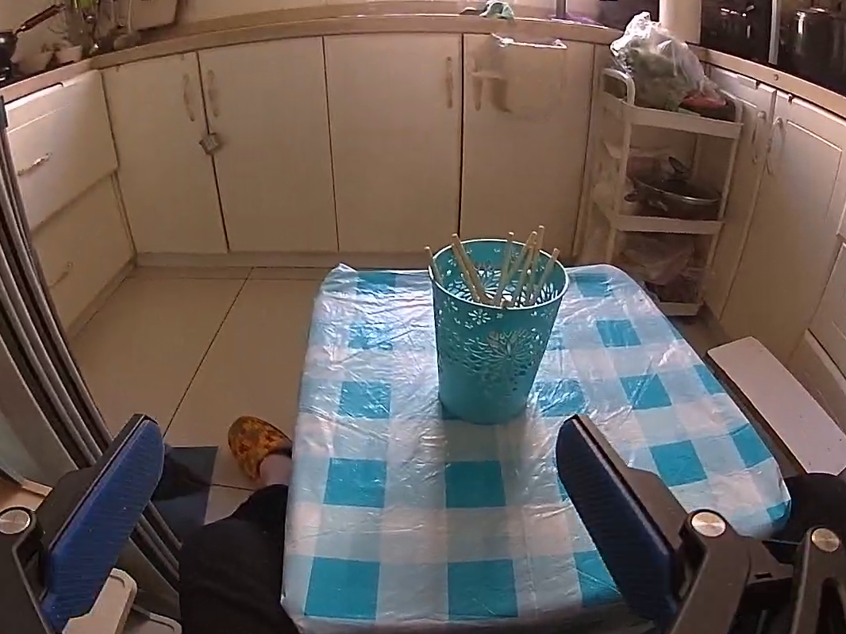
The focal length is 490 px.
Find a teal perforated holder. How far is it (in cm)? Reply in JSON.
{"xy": [491, 332], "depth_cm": 41.2}
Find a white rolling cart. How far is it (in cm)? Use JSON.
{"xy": [662, 211], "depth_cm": 106.2}
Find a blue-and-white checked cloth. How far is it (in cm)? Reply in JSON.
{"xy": [440, 520], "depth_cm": 38.8}
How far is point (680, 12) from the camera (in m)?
1.020
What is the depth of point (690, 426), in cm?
43.2
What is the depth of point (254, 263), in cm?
159.5
